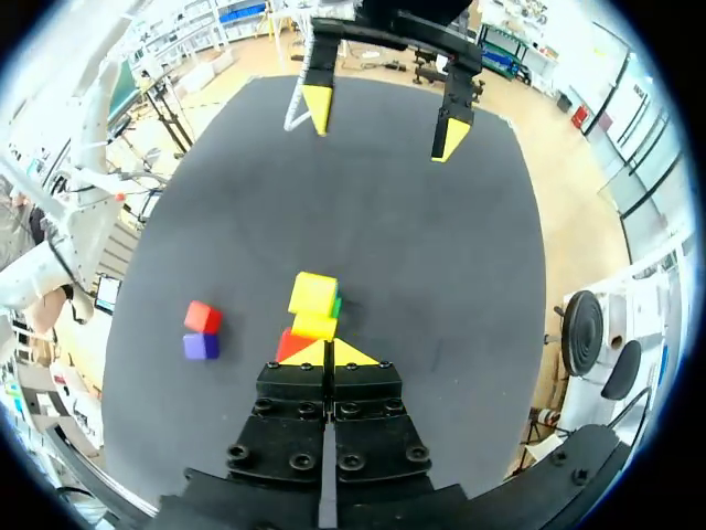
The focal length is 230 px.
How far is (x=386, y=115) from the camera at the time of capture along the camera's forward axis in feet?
1.228

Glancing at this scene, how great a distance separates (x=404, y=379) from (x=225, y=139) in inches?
19.10

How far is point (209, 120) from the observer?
156.3 cm

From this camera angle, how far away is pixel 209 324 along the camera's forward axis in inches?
9.20

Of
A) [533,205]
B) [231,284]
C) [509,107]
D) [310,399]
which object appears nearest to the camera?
[310,399]

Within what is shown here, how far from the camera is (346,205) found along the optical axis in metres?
0.307

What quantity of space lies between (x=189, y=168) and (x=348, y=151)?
11.62 inches

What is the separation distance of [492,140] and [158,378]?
0.718 meters

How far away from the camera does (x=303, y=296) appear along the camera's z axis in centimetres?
17.7

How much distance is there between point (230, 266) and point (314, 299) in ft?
0.536

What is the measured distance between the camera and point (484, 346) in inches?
9.23

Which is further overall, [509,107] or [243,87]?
[509,107]

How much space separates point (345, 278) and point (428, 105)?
0.407 m

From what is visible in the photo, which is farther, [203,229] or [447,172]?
[447,172]

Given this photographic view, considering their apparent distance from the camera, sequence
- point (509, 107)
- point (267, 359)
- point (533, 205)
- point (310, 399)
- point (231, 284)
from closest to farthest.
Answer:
1. point (310, 399)
2. point (267, 359)
3. point (231, 284)
4. point (533, 205)
5. point (509, 107)

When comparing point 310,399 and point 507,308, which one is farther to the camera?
point 507,308

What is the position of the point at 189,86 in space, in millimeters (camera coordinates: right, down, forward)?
(-1744, -1999, 1768)

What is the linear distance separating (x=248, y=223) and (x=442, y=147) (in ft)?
0.839

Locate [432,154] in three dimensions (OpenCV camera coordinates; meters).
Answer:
(0.075, -0.080, 0.160)

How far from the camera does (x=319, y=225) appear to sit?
0.298 metres

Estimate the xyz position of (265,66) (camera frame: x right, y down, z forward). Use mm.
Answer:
(-815, -2144, 1893)

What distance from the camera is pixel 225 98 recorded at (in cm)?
168.2

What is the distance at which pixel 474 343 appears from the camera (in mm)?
237
